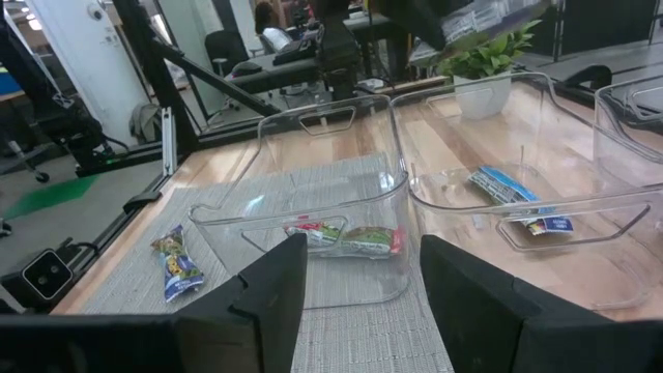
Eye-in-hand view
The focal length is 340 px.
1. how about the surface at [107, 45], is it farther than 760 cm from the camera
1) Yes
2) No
2
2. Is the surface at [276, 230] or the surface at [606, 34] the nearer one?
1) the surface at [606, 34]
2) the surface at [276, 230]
2
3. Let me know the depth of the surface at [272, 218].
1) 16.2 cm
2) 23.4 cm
2
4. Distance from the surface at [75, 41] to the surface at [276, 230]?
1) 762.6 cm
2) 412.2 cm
2
